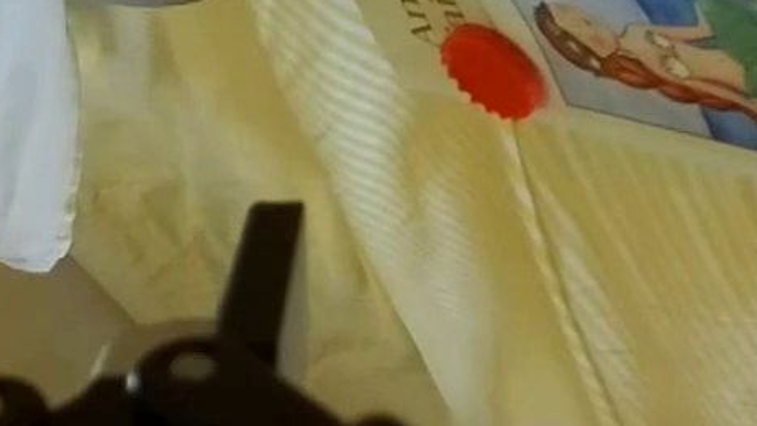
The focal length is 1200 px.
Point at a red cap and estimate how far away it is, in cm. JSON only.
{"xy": [487, 63], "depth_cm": 33.6}
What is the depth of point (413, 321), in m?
0.635
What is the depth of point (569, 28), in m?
0.303
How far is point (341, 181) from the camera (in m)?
0.503
